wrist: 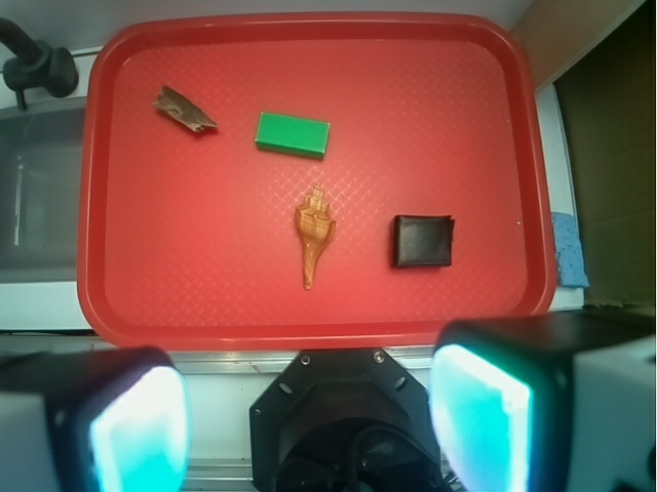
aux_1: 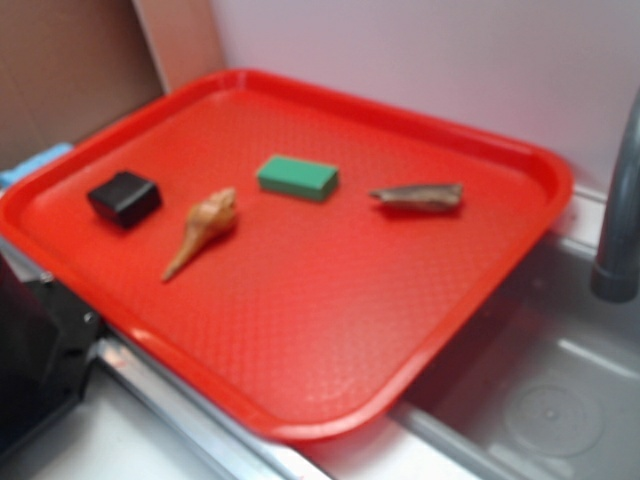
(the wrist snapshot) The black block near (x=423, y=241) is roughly 4.7 cm across.
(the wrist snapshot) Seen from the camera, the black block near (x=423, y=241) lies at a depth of 27.3 cm.
